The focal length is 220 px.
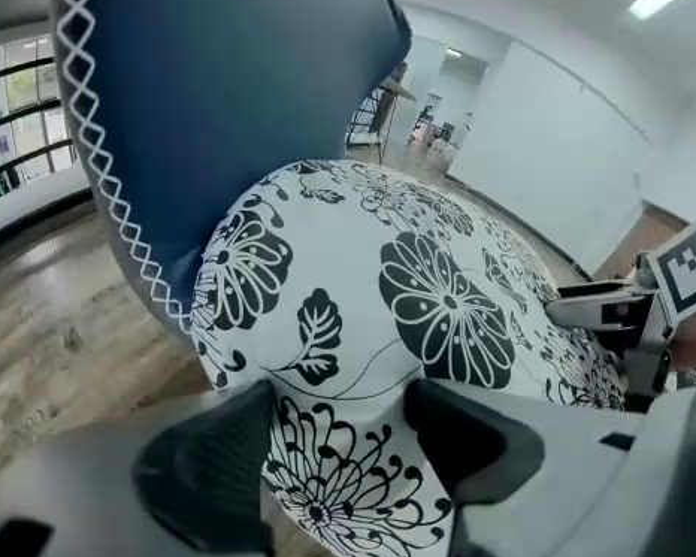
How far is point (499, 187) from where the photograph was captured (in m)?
2.741

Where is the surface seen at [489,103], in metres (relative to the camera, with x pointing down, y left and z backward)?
(-2.309, -1.875, -2.236)

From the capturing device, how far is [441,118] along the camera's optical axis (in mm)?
6004

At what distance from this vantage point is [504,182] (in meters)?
2.679

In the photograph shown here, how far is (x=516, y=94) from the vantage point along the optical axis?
6.572 feet

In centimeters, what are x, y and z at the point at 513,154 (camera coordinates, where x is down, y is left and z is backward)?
(-168.4, -225.3, -243.3)

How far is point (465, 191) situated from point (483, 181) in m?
0.316

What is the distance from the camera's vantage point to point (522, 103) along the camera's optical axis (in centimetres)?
202.8

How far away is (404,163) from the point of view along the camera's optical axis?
2.767 meters

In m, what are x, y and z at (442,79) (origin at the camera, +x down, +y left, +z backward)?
(-6.054, -2.906, -5.211)

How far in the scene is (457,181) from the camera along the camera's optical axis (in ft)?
9.775

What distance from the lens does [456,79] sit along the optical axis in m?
4.989

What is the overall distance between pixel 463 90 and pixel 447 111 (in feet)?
2.703

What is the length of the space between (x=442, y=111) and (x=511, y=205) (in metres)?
5.233

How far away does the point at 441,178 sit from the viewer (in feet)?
9.632
